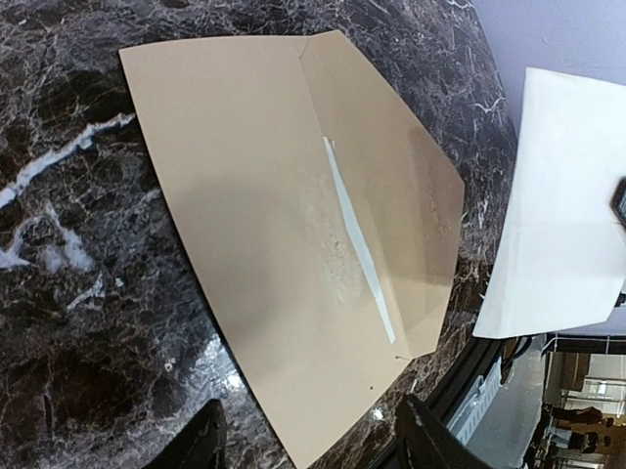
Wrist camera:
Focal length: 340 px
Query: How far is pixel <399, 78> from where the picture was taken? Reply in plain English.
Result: Seen from the camera, pixel <399, 78> lies at a depth of 234 mm.
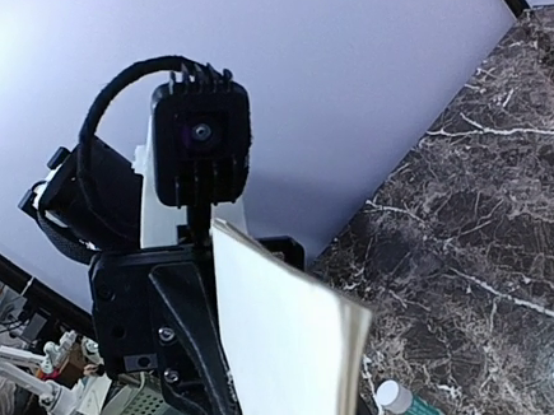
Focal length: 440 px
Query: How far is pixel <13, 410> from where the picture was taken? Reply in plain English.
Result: Seen from the camera, pixel <13, 410> lies at a depth of 2602 mm.
